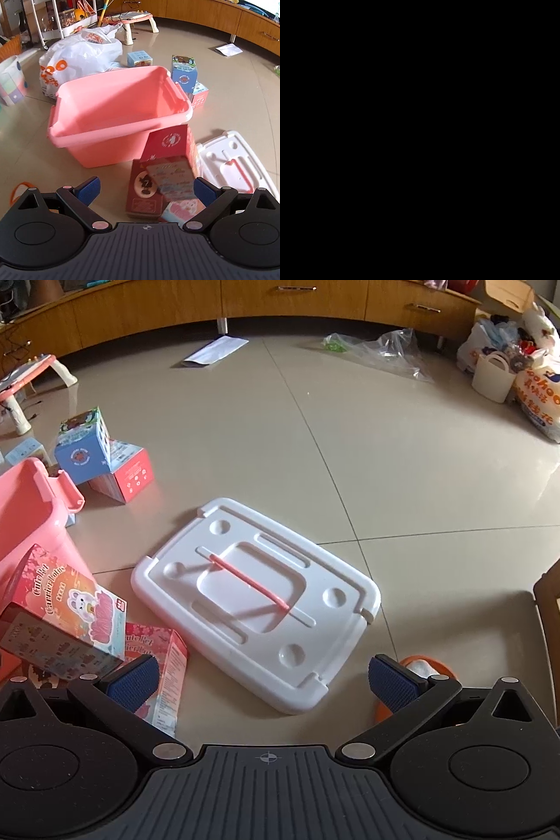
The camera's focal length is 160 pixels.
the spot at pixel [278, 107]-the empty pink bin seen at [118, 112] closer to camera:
empty pink bin seen at [118, 112]
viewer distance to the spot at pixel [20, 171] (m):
0.387
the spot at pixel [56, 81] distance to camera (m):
0.440
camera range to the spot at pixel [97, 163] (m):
0.377
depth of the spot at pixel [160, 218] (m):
0.268
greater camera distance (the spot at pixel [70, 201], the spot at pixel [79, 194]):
spot at pixel [79, 194]
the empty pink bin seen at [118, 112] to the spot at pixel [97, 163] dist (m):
0.159
